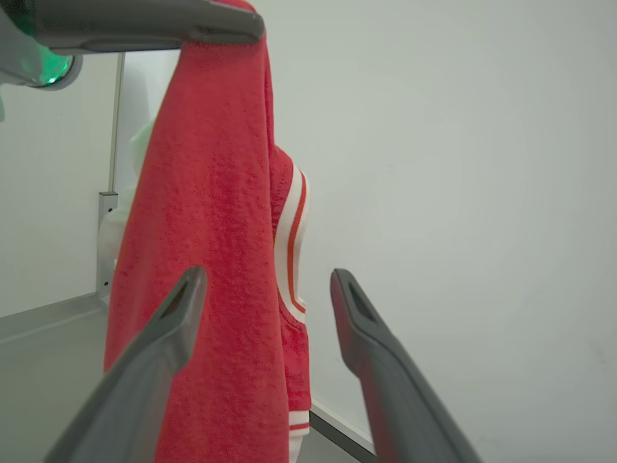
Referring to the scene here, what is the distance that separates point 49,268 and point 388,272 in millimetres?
764

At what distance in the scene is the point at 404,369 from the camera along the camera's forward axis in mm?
69

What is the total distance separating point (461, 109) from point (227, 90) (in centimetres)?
50.5

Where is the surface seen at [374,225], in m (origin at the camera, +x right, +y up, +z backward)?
(0.122, 0.011, -0.620)

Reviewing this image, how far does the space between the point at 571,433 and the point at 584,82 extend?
515 millimetres

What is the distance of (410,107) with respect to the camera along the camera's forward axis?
0.571m

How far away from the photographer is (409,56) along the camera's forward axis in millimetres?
565

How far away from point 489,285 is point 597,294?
13.3 cm

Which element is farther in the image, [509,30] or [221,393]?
[509,30]

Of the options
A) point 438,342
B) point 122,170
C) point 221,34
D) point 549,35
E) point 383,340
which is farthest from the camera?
point 122,170

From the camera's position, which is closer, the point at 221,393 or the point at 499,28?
the point at 221,393

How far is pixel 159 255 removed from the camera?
0.118 m

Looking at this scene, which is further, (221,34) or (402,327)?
(402,327)

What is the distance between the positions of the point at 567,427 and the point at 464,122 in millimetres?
503

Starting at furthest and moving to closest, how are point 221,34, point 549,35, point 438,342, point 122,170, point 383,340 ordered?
point 122,170, point 438,342, point 549,35, point 221,34, point 383,340

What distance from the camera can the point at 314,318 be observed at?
0.690m

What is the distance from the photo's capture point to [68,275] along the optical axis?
2.388 ft

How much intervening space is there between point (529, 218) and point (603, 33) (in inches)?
9.89

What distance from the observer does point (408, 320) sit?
1.983ft

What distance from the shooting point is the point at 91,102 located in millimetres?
671

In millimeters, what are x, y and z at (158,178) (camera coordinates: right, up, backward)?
(-59, 21, -122)

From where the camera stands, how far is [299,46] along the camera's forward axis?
2.166 ft

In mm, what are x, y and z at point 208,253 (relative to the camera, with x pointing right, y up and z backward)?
(-41, -9, -126)
